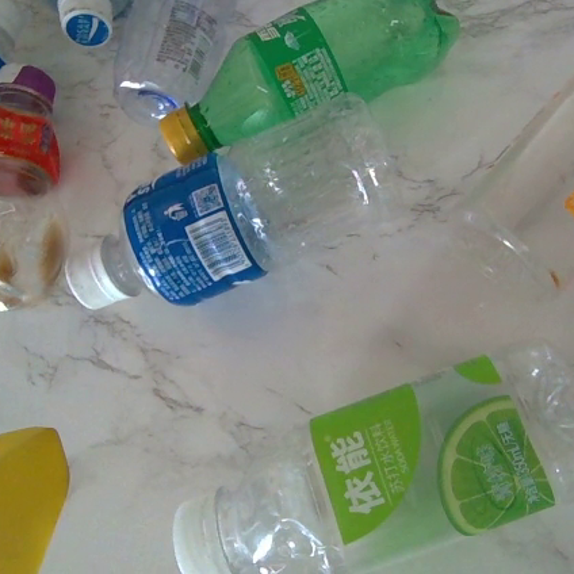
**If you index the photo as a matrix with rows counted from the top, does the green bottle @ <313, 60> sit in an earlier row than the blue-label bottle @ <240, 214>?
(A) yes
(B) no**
(A)

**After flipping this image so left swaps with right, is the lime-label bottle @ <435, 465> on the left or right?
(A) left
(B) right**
(A)

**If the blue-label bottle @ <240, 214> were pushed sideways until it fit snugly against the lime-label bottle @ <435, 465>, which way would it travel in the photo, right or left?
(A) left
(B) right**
(B)

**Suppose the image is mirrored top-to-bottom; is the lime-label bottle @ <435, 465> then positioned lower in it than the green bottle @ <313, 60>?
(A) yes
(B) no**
(B)

